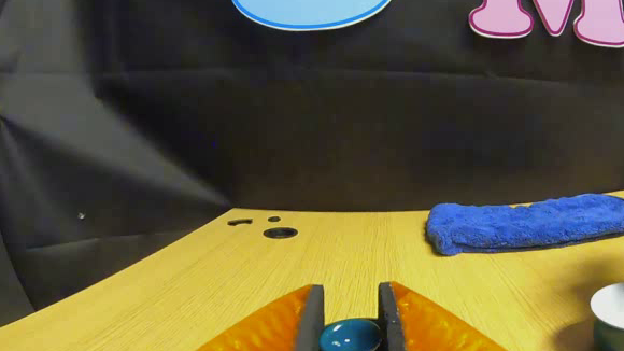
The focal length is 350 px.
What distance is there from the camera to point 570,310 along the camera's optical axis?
230 mm

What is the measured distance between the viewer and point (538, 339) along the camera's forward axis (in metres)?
0.20

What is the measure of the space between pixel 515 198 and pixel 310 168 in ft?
1.29

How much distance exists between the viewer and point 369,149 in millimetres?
576

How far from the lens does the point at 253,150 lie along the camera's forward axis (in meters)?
0.60

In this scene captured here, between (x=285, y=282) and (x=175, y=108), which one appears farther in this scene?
(x=175, y=108)

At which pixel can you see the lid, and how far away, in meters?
(350,340), 0.117 meters

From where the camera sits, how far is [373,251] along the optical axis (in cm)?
45.6

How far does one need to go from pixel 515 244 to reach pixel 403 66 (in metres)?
0.35

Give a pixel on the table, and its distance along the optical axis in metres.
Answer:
(181, 307), 0.295 metres

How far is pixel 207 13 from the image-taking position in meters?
0.51

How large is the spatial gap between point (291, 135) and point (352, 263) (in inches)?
10.85

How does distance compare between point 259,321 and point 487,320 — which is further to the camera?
point 487,320

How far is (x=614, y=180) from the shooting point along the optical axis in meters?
0.53

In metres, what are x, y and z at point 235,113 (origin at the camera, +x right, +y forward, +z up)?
(-0.135, 0.579, 0.119)

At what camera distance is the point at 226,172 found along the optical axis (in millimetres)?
629

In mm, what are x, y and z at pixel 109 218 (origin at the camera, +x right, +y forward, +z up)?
(-411, 610, -110)

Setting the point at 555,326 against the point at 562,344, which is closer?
the point at 562,344

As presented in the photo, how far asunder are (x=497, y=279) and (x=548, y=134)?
14.30 inches
